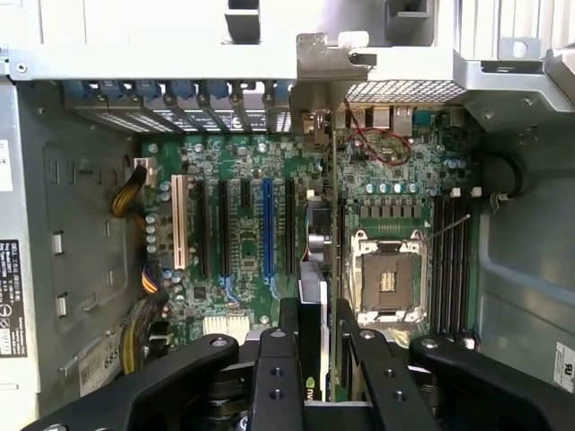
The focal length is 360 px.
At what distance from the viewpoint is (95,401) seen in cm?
7.7

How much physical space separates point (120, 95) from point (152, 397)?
185 millimetres

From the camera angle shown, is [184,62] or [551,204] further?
[551,204]

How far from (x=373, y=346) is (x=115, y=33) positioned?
36.8cm

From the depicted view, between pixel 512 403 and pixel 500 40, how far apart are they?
196mm

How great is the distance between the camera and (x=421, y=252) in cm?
34.4

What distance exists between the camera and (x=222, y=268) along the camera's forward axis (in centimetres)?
32.8

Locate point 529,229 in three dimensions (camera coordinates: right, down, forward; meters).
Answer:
(0.193, 0.008, 0.279)

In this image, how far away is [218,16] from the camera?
0.337 metres

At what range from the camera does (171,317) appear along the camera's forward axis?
0.339 m

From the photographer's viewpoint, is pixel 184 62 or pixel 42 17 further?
pixel 42 17

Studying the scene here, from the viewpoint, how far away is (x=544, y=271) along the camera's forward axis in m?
0.260

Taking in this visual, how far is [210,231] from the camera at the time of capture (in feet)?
1.097

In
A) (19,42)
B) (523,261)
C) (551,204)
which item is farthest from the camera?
(19,42)

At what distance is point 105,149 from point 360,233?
0.232 meters

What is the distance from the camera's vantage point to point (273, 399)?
0.259 feet

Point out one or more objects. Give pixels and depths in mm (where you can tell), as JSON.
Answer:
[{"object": "gpu", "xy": [316, 242]}, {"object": "CPU socket", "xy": [388, 278], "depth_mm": 344}]

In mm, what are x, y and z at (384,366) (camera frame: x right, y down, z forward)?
(25, 38, 91)
